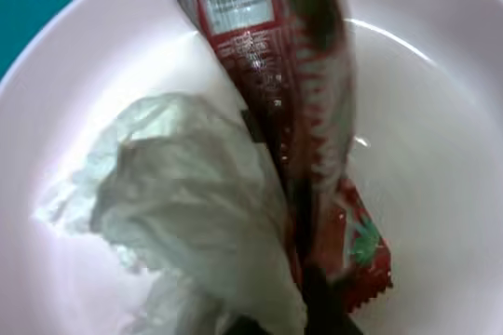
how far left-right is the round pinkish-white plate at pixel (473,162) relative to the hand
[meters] 0.058 meters to the right
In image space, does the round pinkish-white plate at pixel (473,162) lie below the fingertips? no
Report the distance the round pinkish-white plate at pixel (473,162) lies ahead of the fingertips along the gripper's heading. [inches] about 0.7 inches
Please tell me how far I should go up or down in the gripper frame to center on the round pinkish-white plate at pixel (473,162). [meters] 0.032 meters up
